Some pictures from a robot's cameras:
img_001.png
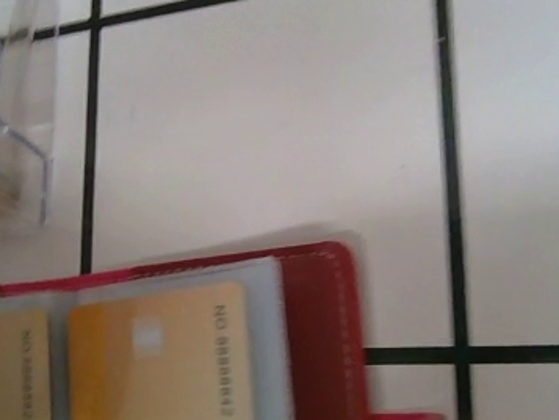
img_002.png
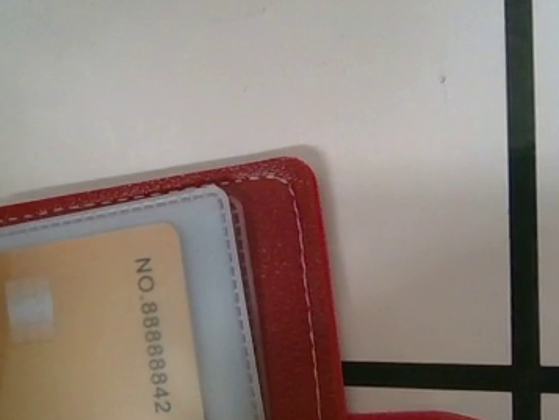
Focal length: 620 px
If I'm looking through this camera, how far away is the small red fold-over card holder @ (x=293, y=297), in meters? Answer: approximately 0.096 metres
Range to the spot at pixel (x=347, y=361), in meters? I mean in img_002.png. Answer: approximately 0.096 metres
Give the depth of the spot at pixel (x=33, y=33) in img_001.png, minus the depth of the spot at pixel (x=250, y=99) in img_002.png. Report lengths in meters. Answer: 0.089 metres
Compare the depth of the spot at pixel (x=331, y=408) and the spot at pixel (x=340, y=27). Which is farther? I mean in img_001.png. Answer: the spot at pixel (x=340, y=27)
